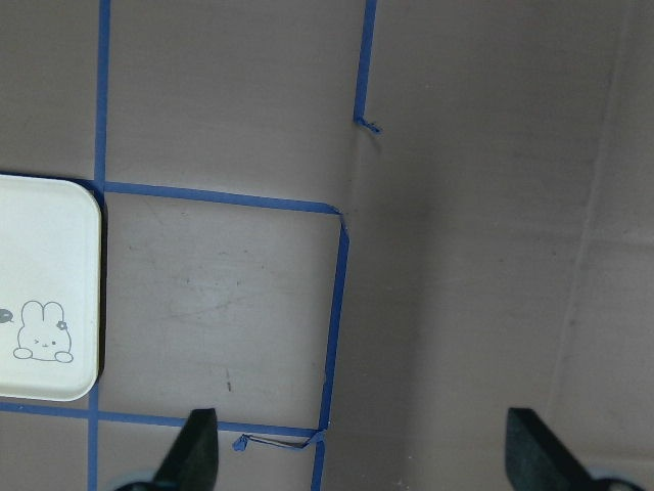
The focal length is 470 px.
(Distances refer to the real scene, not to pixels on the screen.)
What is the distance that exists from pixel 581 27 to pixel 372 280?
1.022 ft

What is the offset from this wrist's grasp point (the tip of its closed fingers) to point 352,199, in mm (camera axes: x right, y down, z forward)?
(8, -103, 303)

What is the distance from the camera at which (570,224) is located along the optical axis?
47.4 centimetres

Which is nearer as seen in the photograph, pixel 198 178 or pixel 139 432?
pixel 198 178

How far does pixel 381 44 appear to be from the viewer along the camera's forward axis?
440 mm

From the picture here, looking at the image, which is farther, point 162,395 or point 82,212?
point 162,395

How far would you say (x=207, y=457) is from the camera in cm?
13.3

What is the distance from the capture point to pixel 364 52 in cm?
44.1

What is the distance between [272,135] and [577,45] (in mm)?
301

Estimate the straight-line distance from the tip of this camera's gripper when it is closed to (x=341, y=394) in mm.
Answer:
351

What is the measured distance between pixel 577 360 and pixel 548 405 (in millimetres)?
58

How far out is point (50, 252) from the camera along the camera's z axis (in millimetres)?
462

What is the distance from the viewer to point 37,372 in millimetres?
484

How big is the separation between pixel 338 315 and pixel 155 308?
185 millimetres

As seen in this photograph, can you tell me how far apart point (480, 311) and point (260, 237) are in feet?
0.779

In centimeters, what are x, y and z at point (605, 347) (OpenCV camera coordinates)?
(28.9, 10.8, 49.8)

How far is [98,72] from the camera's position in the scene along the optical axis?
437 mm

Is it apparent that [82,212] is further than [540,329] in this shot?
No

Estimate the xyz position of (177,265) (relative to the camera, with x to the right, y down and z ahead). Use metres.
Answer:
(-0.153, 0.020, 0.470)

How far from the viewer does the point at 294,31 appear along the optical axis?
435 millimetres

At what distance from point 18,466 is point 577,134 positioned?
671 millimetres

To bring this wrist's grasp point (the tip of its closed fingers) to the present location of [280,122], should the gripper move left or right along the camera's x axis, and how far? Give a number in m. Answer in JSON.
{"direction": "left", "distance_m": 0.060}

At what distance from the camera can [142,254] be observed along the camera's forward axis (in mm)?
467

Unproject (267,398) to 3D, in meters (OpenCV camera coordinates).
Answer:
(-0.067, 0.161, 0.496)

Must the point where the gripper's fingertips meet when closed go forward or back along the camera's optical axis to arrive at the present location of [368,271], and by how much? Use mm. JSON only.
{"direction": "forward", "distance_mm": 316}
